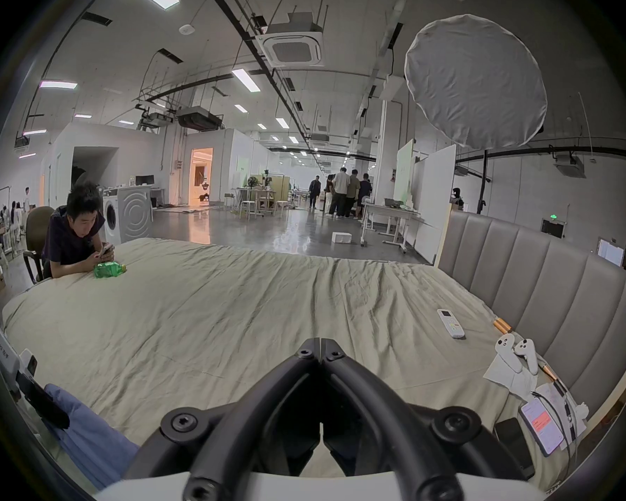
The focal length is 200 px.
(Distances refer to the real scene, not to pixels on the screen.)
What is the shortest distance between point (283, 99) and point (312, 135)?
8.249ft

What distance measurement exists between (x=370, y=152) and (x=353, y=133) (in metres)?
1.049

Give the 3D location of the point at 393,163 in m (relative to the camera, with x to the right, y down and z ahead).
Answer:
(2.407, -2.670, 5.341)

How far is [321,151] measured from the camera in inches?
278.34

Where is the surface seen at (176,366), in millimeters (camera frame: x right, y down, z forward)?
(-271, 223, 286)

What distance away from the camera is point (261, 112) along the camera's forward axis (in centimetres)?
641.0

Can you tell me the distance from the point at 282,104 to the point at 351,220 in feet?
16.437

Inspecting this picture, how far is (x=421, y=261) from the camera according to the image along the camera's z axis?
9.250 ft

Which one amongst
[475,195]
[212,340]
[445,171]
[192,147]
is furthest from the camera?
[475,195]

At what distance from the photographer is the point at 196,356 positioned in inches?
12.75

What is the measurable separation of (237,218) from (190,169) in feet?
12.860

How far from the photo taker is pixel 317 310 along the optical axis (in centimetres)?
54.9

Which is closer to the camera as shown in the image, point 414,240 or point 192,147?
point 414,240

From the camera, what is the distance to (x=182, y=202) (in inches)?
260.64

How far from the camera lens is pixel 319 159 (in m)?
7.121

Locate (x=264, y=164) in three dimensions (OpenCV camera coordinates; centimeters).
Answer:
(-195.6, -339.5, 730.3)

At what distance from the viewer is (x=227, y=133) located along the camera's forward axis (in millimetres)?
6093

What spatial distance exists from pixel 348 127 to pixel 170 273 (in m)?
8.325

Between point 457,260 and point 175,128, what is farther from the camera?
point 175,128

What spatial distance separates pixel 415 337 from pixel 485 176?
135.8 cm

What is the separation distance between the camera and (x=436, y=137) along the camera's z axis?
216.70 inches

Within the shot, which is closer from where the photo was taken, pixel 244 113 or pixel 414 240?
pixel 414 240

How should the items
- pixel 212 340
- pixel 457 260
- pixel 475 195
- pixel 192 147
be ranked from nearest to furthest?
1. pixel 212 340
2. pixel 457 260
3. pixel 192 147
4. pixel 475 195
